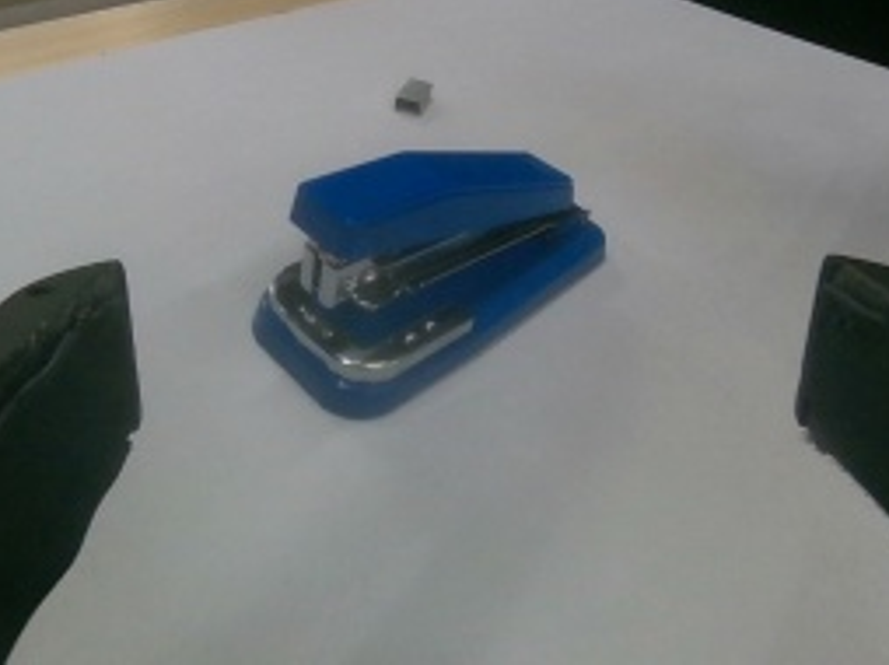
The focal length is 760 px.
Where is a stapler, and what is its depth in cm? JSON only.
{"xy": [449, 236], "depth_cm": 23.0}
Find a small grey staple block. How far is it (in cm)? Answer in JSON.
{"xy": [414, 96], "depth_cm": 37.2}
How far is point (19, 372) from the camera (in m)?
0.068
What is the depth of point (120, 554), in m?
0.181
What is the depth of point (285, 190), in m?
0.310
